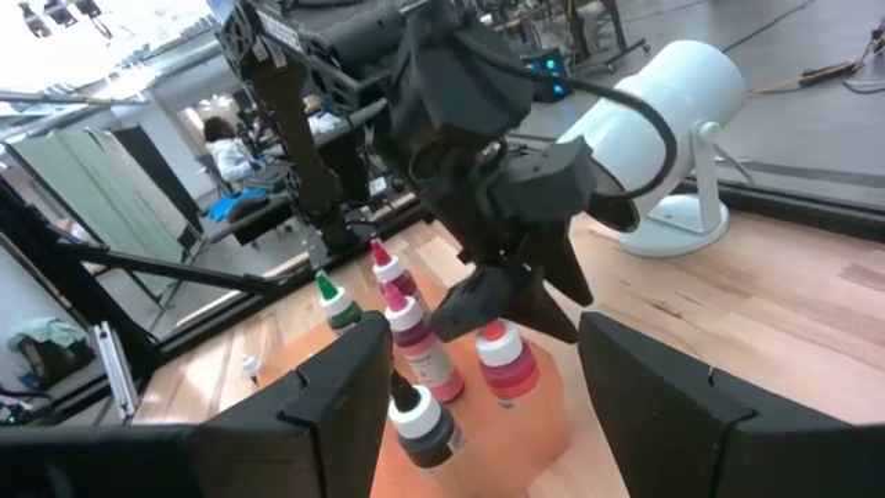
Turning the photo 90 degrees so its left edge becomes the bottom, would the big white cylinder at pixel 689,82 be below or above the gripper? Above.
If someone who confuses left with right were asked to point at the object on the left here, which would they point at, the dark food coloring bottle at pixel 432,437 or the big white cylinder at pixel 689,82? The big white cylinder.
